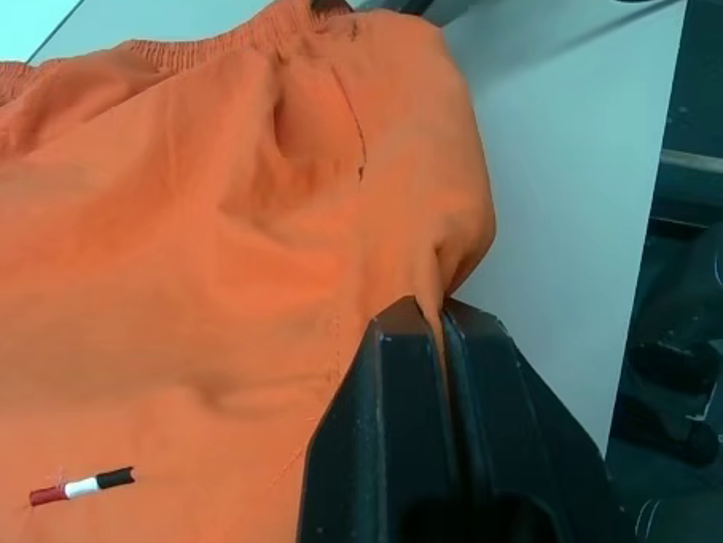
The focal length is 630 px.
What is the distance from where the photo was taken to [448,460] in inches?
2.46

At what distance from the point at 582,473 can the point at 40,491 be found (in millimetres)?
156

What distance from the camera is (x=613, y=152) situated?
0.281m

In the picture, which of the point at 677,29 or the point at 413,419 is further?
the point at 677,29

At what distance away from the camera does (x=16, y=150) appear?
285mm

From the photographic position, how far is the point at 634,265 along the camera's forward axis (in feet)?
0.815

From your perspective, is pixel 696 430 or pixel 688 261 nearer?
pixel 688 261

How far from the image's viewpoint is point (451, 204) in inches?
4.25

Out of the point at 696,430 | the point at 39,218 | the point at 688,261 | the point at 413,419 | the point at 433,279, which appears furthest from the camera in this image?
the point at 696,430

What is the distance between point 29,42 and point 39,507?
1.161 ft

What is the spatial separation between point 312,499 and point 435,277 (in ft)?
0.135

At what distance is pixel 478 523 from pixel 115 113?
0.847ft

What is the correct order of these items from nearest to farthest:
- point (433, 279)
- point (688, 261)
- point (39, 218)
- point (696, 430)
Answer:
point (433, 279)
point (39, 218)
point (688, 261)
point (696, 430)

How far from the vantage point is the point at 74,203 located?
0.246 metres

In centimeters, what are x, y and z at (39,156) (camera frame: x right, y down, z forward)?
(-14.3, -5.1, 27.9)

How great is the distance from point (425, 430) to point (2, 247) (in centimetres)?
23.3

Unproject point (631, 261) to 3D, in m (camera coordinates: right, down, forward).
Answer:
(0.108, -0.004, 0.250)

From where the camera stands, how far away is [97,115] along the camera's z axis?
28.4cm

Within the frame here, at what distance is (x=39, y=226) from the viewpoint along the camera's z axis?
0.246m

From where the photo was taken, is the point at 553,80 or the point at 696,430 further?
the point at 696,430

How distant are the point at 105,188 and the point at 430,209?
176 mm

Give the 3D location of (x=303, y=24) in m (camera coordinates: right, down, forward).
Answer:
(-0.025, -0.108, 0.276)

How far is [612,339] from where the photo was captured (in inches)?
9.24
